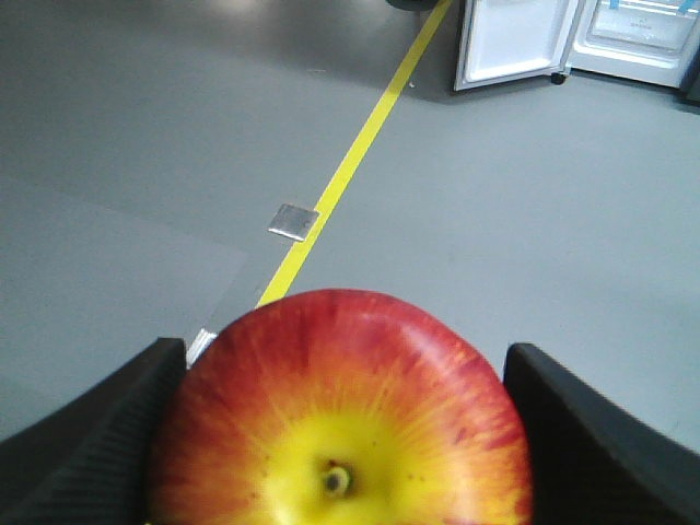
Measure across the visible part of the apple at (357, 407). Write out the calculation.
True size: about 6.5 cm
Opposite edges: (168, 407), (513, 407)
Apparent size = 513 - 168 = 345 px
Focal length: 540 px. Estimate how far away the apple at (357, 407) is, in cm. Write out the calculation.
Depth = focal length * true size / apparent size = 540 * 6.5 / 345 = 10.2 cm
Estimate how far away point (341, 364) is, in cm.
9.9
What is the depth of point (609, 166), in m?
1.58
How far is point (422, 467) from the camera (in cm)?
9.2
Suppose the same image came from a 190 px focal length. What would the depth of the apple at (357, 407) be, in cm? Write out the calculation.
Depth = focal length * true size / apparent size = 190 * 6.5 / 345 = 3.6 cm
